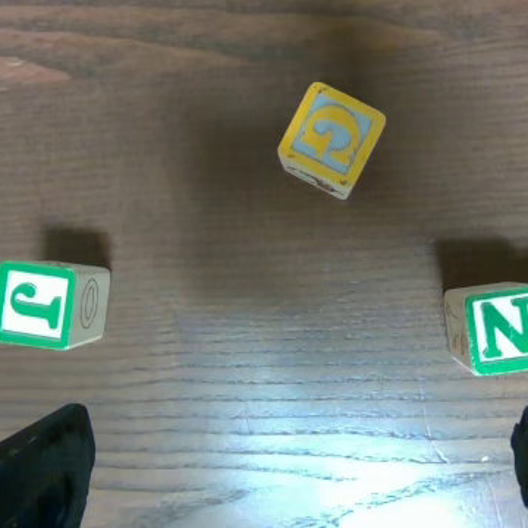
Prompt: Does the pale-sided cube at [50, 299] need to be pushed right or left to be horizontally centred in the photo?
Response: right

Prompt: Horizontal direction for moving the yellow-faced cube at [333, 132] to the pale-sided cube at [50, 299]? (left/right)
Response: left

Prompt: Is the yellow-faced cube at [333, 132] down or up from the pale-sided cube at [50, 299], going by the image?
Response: up

